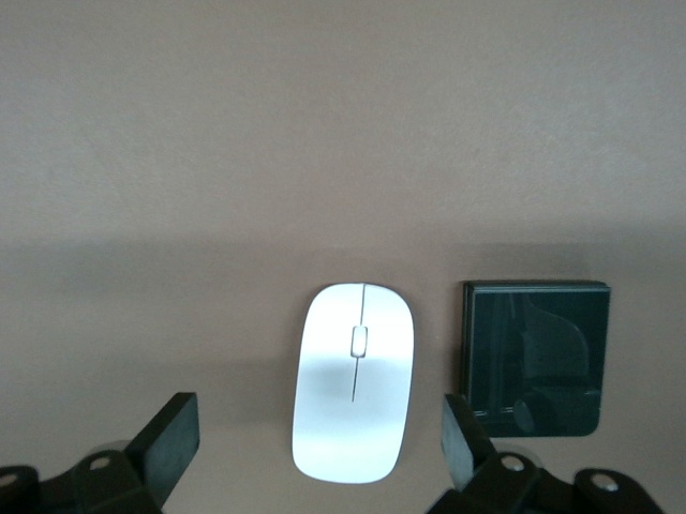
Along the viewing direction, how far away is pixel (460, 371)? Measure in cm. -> Depth: 22.5 cm.
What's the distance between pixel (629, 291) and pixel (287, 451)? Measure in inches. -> It comes to 8.2 in.
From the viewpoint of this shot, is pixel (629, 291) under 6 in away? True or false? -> False
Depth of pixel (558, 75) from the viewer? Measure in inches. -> Its depth is about 8.2 in.
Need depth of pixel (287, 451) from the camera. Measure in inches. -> 9.2 in, roughly.
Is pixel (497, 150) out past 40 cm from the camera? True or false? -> False
